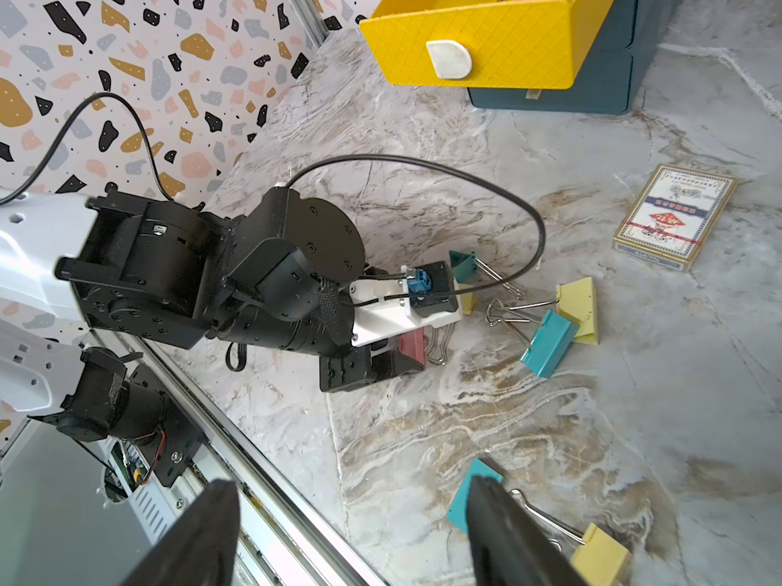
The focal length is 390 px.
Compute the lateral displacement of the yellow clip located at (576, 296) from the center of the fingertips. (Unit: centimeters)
19.5 right
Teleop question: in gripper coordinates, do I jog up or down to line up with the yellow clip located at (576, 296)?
down
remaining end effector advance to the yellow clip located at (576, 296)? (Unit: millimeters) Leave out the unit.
240
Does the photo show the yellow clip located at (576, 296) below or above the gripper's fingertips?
above
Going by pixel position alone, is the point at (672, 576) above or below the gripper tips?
below
